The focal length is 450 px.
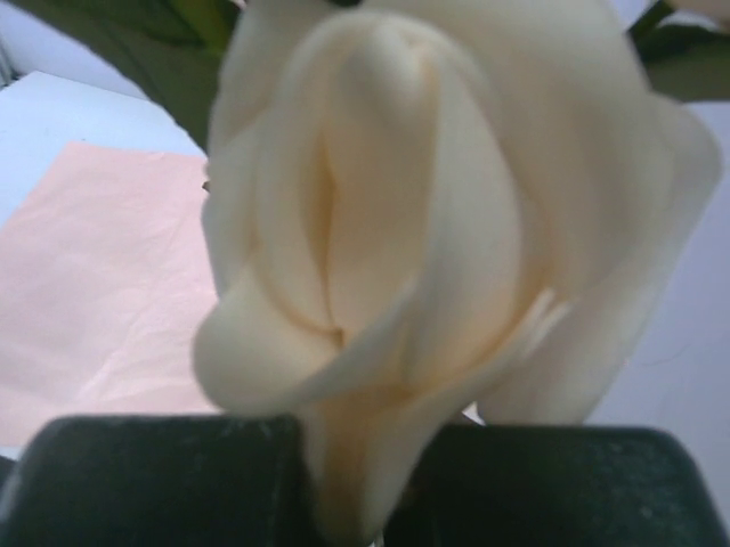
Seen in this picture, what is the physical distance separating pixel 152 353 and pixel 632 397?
0.570m

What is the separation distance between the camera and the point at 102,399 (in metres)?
0.555

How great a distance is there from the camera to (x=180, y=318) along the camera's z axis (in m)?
0.638

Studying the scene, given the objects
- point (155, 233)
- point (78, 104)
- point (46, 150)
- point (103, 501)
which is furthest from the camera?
point (78, 104)

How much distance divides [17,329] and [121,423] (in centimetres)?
72.6

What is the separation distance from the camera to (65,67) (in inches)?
37.71

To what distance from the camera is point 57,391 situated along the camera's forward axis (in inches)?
21.84

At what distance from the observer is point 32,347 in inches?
23.08

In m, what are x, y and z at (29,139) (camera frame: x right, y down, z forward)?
(-0.636, -0.265, 0.831)

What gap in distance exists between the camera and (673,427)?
0.360 meters

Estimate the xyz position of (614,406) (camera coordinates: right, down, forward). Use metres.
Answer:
(0.241, 0.123, 0.429)

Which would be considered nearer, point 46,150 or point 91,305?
point 91,305

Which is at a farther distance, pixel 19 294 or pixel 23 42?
pixel 23 42

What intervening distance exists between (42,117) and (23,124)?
0.037 metres

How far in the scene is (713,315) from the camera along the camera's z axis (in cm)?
38.5

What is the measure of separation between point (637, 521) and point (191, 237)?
77.3 cm

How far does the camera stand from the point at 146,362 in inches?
23.26

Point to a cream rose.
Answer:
(435, 204)
